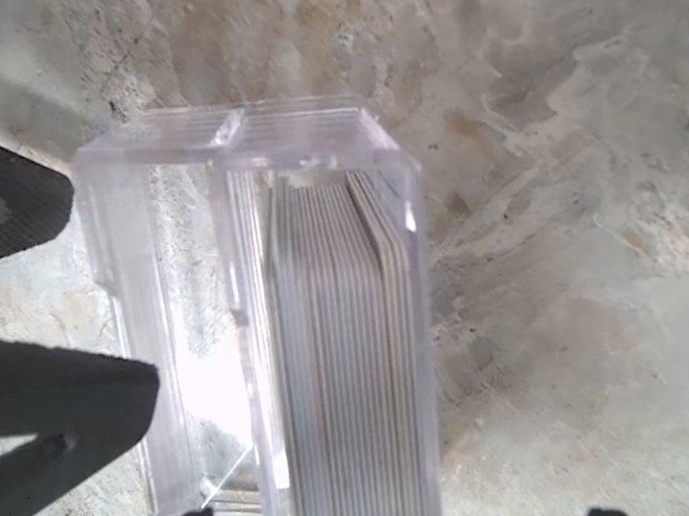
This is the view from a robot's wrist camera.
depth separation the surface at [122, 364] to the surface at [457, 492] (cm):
6
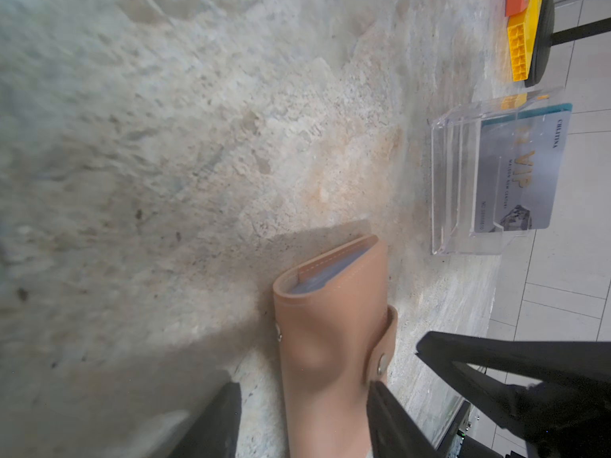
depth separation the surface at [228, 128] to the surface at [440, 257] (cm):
18
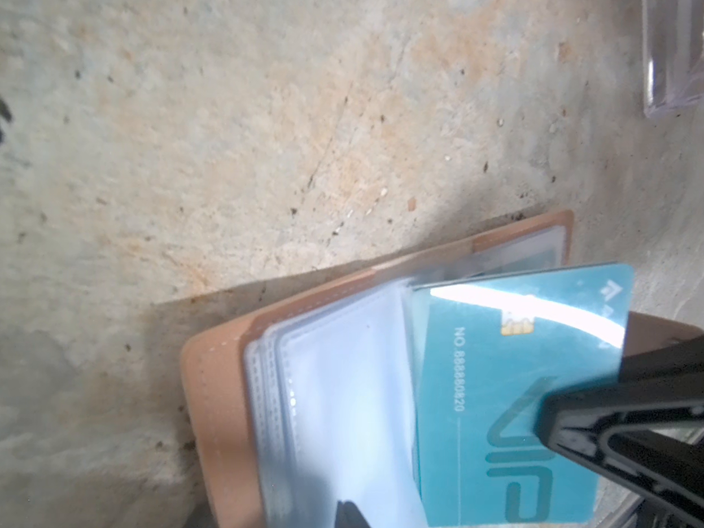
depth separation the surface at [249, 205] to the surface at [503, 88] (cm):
6
